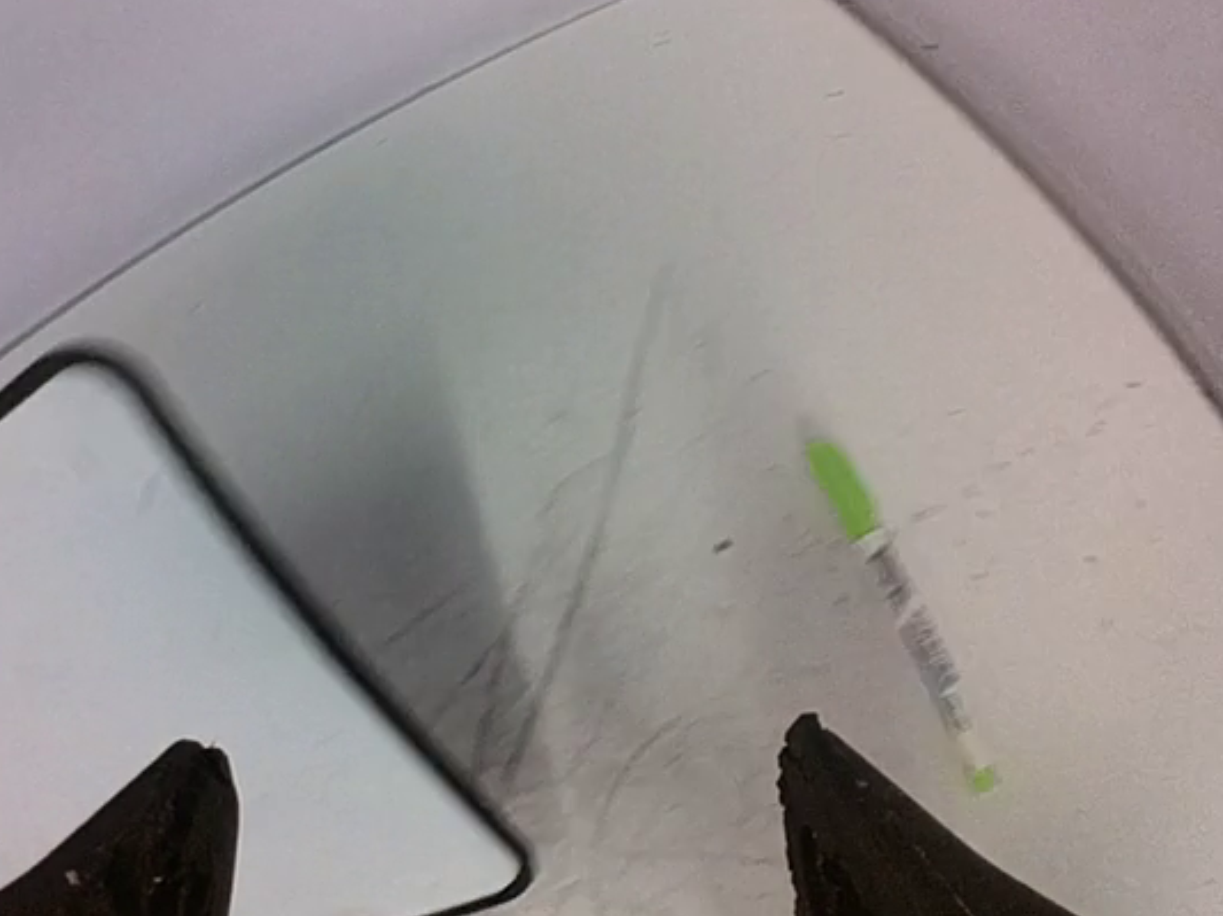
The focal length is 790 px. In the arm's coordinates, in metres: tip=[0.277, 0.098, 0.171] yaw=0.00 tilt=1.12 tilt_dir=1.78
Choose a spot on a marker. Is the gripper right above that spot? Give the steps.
Marker: pixel (896, 607)
Where the gripper would land: (718, 829)
Error right in the picture ≈ 0.070 m
Error up in the picture ≈ 0.065 m
Picture right, in the arm's axes = (cos(yaw), sin(yaw)) = (cos(0.00), sin(0.00)) = (1.000, 0.000)
Picture up, in the arm's axes = (-sin(yaw), cos(yaw)) = (0.000, 1.000)
Move = error right × picture right + error up × picture up = 0.070 × (1.000, 0.000) + 0.065 × (0.000, 1.000) = (0.070, 0.065) m
New position = tip + move = (0.277, 0.098) + (0.070, 0.065) = (0.347, 0.163) m
Length of the move = √(0.070² + 0.065²) = 0.096 m
Lined up (within 0.02 m)? 0.096 ≥ 0.02, so no
